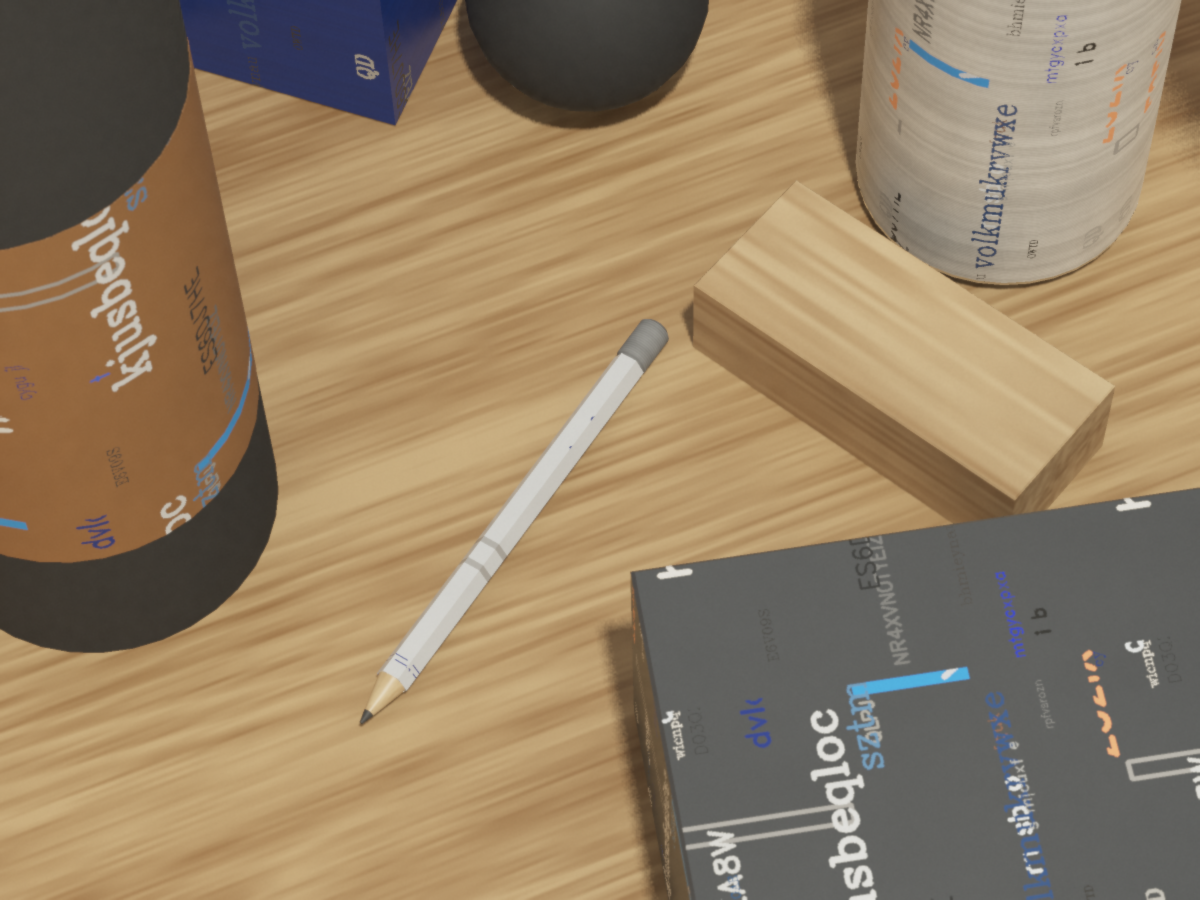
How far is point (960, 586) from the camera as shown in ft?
2.048

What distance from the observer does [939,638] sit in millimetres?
618

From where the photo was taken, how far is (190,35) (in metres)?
0.760

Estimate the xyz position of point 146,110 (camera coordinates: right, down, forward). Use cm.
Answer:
(-7.9, -5.9, 56.0)

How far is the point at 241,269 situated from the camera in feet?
2.432

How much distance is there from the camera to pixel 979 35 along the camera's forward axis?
25.87 inches

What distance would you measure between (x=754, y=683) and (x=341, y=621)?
116 millimetres

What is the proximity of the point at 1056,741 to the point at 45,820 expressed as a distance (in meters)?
0.212

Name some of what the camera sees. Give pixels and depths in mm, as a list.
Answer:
- block [898,363]: 694 mm

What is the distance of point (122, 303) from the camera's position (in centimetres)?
59.1

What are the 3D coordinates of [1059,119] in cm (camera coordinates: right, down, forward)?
(9.6, -6.9, 67.7)

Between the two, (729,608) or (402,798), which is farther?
(402,798)

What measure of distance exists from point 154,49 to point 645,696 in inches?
6.57

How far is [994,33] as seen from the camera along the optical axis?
655 mm

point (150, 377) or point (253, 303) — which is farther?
point (253, 303)

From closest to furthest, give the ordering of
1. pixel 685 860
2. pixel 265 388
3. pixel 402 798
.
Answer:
pixel 685 860, pixel 402 798, pixel 265 388

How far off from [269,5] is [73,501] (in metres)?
0.154

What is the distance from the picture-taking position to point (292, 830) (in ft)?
2.192
